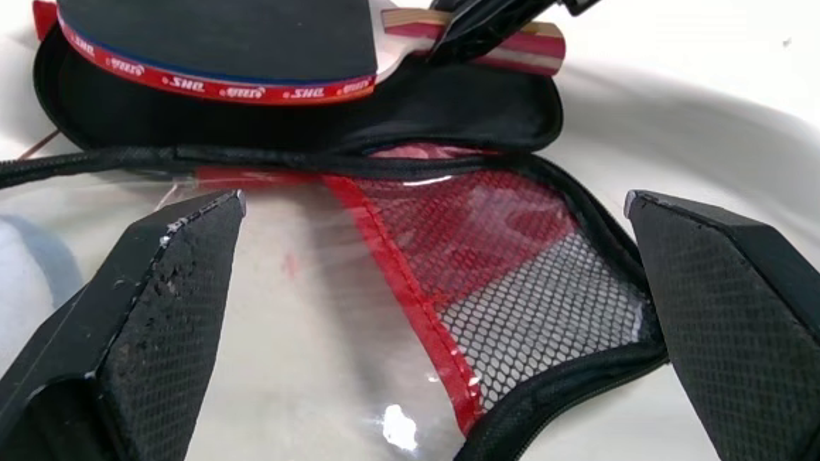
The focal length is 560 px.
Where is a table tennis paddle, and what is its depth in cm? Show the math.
Position in the image: (197, 17)
Edge pixels: (56, 0), (429, 47)
Apparent size = √((429 − 56)² + (47 − 0)²) = 376 px
Real size ≈ 16.2 cm
Distance from the camera = focal length × real size / apparent size = 560 × 16.2 / 376 = 24.1 cm
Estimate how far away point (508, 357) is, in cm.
19.4
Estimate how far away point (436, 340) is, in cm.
18.5
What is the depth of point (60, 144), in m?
0.24
